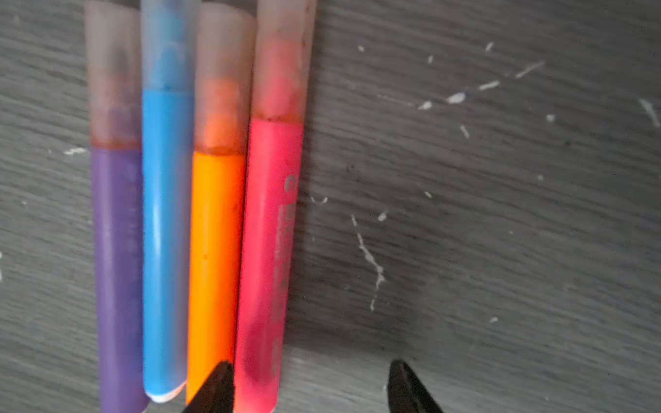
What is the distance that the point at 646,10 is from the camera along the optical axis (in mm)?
82

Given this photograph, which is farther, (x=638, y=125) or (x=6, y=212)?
(x=6, y=212)

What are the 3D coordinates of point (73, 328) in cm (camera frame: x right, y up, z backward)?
(-9.8, -4.3, -12.4)

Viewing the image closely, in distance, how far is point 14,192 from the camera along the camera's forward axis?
109 millimetres

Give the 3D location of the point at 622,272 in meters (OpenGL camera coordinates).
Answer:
(0.086, -0.018, -0.102)

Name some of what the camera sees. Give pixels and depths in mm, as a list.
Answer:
- translucent cap (286, 36): 80 mm

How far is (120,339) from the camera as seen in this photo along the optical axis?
0.349 feet

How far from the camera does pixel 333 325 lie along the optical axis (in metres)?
0.114

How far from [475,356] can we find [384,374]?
0.031m

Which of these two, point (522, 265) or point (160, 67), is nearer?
point (160, 67)

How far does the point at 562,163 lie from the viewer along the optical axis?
0.308ft

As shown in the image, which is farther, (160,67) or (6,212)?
(6,212)

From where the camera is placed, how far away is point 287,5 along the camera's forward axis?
0.080 m

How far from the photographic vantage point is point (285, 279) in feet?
0.325

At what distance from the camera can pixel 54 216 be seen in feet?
0.364

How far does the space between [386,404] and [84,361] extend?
11.6 cm

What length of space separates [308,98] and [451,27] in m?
0.042

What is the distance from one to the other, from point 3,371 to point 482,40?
0.683 ft
